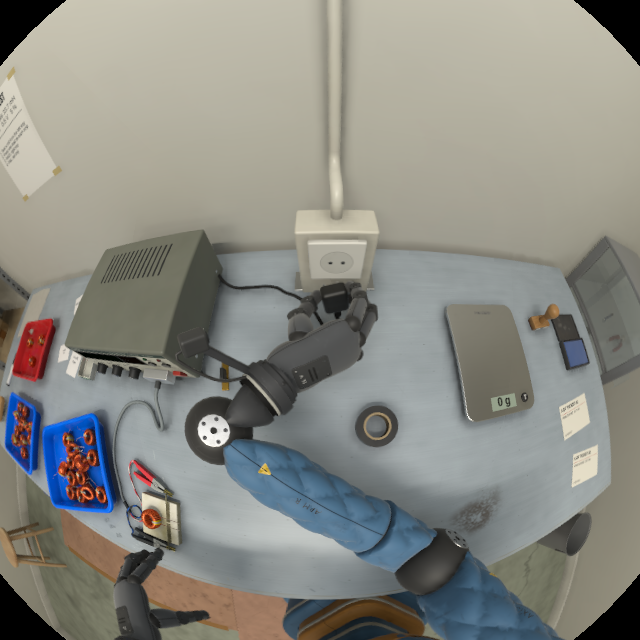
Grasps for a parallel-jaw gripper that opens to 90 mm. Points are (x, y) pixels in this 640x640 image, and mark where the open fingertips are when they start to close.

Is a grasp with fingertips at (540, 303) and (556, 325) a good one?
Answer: Yes

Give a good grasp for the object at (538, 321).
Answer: [[544, 305], [553, 325]]

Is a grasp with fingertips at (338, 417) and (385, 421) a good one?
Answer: No

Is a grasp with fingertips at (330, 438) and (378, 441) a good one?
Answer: No

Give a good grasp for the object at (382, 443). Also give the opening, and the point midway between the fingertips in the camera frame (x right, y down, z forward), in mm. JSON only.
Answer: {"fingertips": [[368, 400], [381, 452]], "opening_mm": 84, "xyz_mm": [82, 159, 337]}

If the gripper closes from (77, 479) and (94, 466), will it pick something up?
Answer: No

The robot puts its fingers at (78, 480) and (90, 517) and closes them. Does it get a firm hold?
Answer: Yes

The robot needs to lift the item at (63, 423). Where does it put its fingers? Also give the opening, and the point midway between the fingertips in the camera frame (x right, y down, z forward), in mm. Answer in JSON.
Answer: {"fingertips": [[78, 439], [83, 409]], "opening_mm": 70, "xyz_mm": [-514, 224, 313]}

